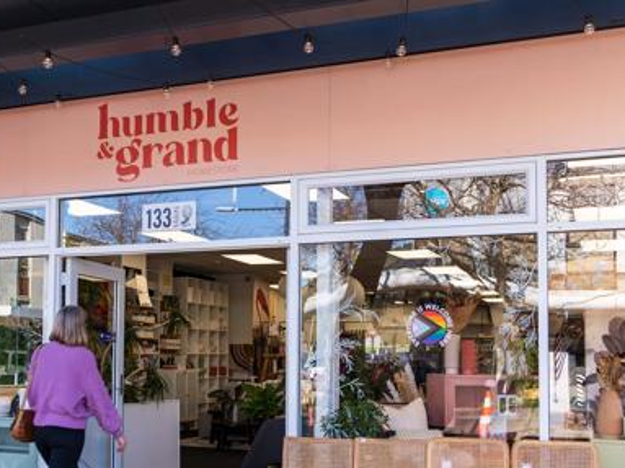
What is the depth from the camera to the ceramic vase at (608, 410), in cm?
516.0
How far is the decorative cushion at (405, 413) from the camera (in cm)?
576.6
